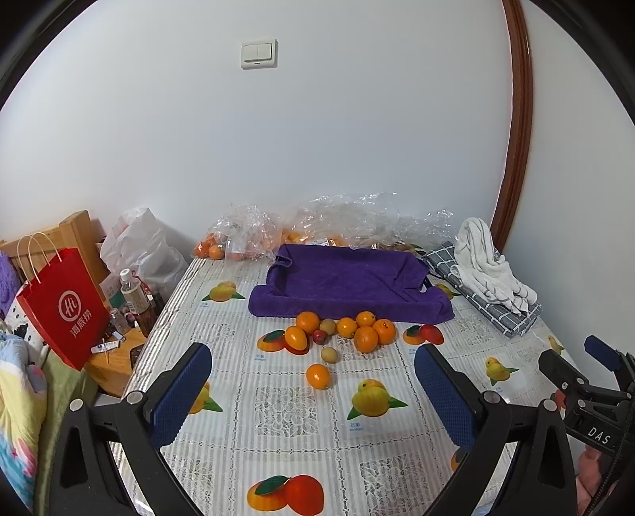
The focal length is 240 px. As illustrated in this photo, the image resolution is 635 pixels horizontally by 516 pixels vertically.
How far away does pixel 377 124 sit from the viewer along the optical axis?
1.747 feet

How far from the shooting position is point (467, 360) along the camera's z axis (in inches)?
13.59

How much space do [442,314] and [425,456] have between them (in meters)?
0.282

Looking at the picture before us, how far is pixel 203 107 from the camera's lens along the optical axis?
0.479 m

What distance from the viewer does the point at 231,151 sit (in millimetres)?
558

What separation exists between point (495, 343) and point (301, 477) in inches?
16.39

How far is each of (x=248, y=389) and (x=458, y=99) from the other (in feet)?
2.776

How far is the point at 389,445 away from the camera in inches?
9.26

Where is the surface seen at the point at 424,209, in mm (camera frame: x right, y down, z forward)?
(337, -195, 670)

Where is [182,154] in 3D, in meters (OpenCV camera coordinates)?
(-0.363, -0.328, 0.545)

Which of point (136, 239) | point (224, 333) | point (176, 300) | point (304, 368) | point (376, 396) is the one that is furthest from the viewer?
point (136, 239)

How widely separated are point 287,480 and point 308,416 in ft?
0.297

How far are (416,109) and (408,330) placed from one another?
0.561 m

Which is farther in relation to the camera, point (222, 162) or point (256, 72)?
point (222, 162)

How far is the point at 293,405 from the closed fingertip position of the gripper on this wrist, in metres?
0.205

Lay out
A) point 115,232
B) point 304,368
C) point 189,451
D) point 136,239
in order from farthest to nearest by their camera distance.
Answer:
point 115,232, point 136,239, point 304,368, point 189,451

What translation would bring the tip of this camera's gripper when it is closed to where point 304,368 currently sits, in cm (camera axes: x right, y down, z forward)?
(-1.3, 10.4, 20.7)

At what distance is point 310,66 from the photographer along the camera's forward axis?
0.441m

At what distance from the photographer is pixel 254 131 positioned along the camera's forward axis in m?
0.533

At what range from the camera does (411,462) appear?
0.696 ft

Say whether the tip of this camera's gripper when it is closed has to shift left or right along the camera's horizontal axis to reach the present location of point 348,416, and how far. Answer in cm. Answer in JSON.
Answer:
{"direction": "right", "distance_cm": 4.4}

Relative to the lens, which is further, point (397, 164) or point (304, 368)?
point (397, 164)

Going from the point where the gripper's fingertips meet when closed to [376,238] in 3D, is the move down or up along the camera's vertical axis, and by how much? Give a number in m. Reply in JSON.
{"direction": "up", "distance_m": 0.125}

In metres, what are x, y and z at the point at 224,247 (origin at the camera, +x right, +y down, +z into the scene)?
(-0.217, -0.064, 0.559)

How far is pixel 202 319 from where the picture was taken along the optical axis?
1.328 feet

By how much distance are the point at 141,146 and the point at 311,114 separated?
0.499 meters

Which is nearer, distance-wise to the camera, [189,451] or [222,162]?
[189,451]
